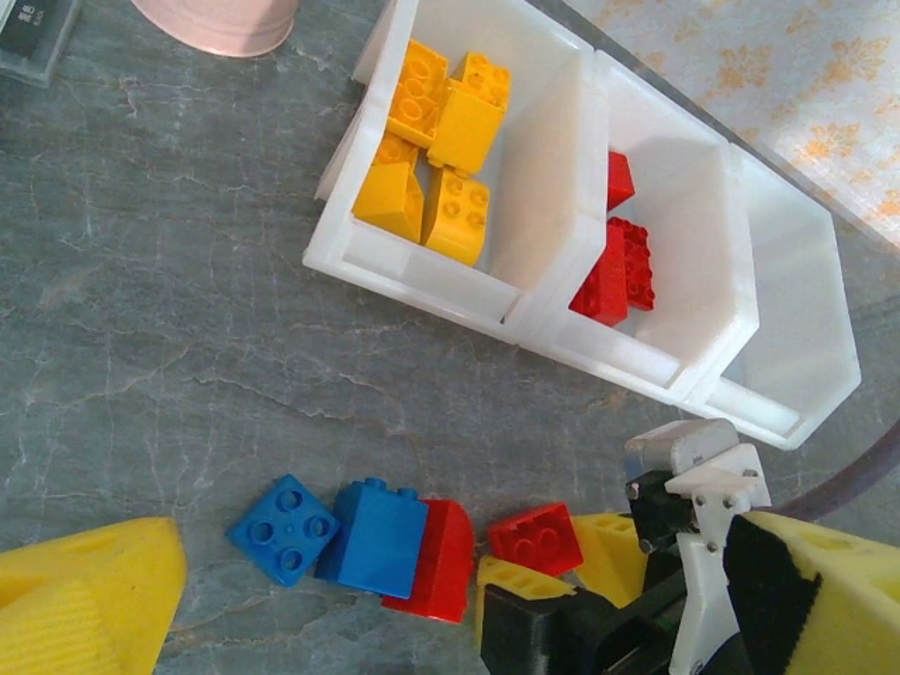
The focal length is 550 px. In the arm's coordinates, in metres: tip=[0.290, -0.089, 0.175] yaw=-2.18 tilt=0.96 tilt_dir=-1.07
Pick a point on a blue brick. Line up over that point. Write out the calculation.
Blue brick: at (286, 530)
Spot straight below the gripper: (251, 549)
Offset right in the picture ~ 0.012 m
Offset up in the picture ~ 0.007 m
Picture right, in the arm's axes = (cos(yaw), sin(yaw)) = (cos(-2.18), sin(-2.18)) = (-0.572, -0.820)
Picture up, in the arm's axes = (-sin(yaw), cos(yaw)) = (0.820, -0.572)
Move = offset right * picture right + offset up * picture up = 0.012 * (-0.572, -0.820) + 0.007 * (0.820, -0.572) = (-0.001, -0.014) m
Target = tip + move = (0.290, -0.089) + (-0.001, -0.014) = (0.289, -0.103) m
Length of the move = sqrt((-0.001)**2 + (-0.014)**2) = 0.014 m
Lined up already (within 0.02 m)? 0.014 < 0.02, so yes
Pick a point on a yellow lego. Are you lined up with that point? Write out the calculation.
Yellow lego: at (454, 224)
Spot straight below the gripper: (251, 549)
Offset right in the picture ~ 0.087 m
Offset up in the picture ~ 0.168 m
Picture right, in the arm's axes = (cos(yaw), sin(yaw)) = (cos(-2.18), sin(-2.18)) = (-0.572, -0.820)
Picture up, in the arm's axes = (-sin(yaw), cos(yaw)) = (0.820, -0.572)
Move = offset right * picture right + offset up * picture up = 0.087 * (-0.572, -0.820) + 0.168 * (0.820, -0.572) = (0.088, -0.167) m
Target = tip + move = (0.290, -0.089) + (0.088, -0.167) = (0.378, -0.256) m
Length of the move = sqrt(0.088**2 + (-0.167)**2) = 0.189 m
Lined up (within 0.02 m)? 0.189 >= 0.02, so no
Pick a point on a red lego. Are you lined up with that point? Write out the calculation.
Red lego: at (536, 540)
Spot straight below the gripper: (251, 549)
Offset right in the picture ~ 0.134 m
Offset up in the picture ~ 0.004 m
Picture right, in the arm's axes = (cos(yaw), sin(yaw)) = (cos(-2.18), sin(-2.18)) = (-0.572, -0.820)
Picture up, in the arm's axes = (-sin(yaw), cos(yaw)) = (0.820, -0.572)
Move = offset right * picture right + offset up * picture up = 0.134 * (-0.572, -0.820) + 0.004 * (0.820, -0.572) = (-0.073, -0.112) m
Target = tip + move = (0.290, -0.089) + (-0.073, -0.112) = (0.217, -0.201) m
Length of the move = sqrt((-0.073)**2 + (-0.112)**2) = 0.134 m
Lined up (within 0.02 m)? 0.134 >= 0.02, so no
